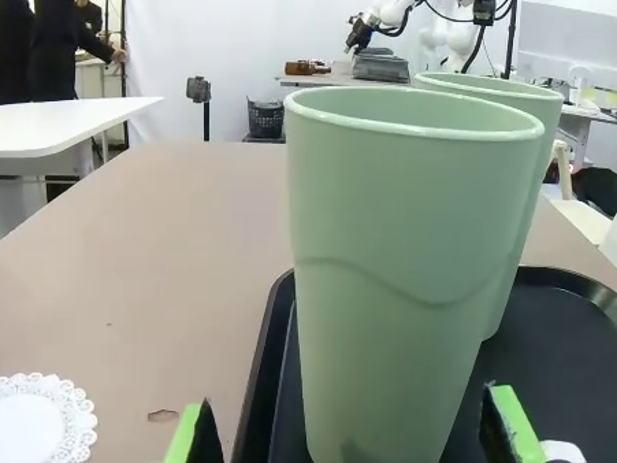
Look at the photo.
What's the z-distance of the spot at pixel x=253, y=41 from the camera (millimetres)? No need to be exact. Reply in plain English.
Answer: I'd estimate 2524 millimeters.
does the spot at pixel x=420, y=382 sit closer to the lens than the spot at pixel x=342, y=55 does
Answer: yep
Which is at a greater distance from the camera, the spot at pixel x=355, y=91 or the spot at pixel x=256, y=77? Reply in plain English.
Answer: The spot at pixel x=256, y=77 is further away.
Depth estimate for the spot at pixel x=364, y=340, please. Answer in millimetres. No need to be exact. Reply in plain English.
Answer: The spot at pixel x=364, y=340 sits about 157 millimeters away.
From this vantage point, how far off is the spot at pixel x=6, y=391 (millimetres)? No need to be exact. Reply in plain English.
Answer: It's roughly 240 millimeters from the lens.
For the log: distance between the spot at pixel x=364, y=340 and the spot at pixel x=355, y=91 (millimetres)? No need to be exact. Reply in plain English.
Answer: Roughly 97 millimeters.
